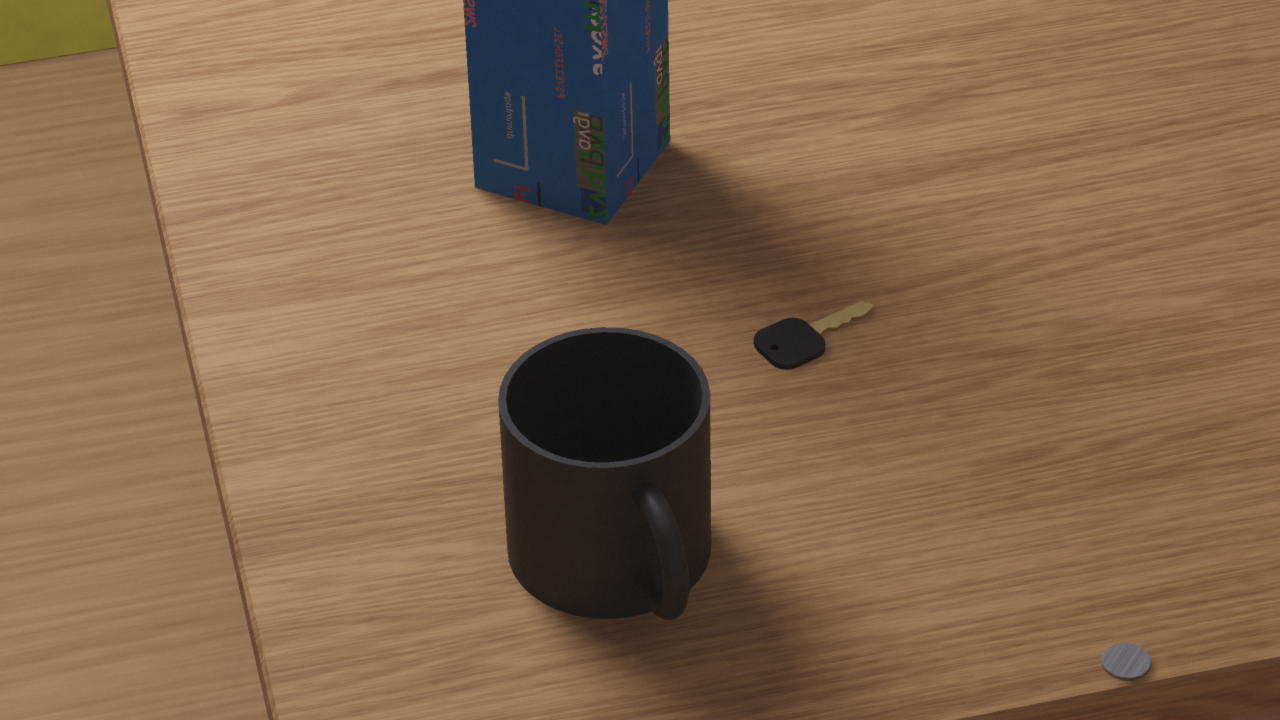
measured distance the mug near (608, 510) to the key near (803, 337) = 0.19 m.
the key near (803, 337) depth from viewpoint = 1.49 m.
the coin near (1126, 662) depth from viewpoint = 1.35 m.
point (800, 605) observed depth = 1.38 m.
